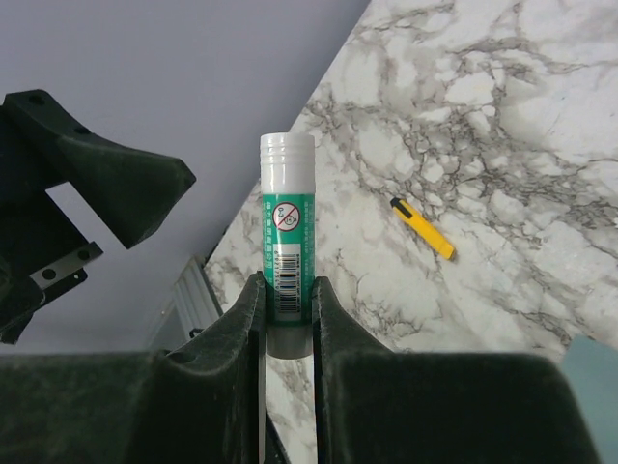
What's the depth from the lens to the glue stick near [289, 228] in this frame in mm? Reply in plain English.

About 131 mm.

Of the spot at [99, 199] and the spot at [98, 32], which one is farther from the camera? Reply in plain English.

The spot at [98, 32], I'd say.

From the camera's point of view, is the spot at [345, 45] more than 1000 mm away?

No.

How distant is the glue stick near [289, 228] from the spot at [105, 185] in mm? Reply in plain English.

Around 116 mm, point to point.

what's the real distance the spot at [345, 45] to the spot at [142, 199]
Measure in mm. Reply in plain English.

approx 518 mm

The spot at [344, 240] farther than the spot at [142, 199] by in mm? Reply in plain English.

The spot at [344, 240] sits 296 mm further back.

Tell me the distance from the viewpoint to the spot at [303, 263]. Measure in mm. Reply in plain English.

It's about 133 mm away.

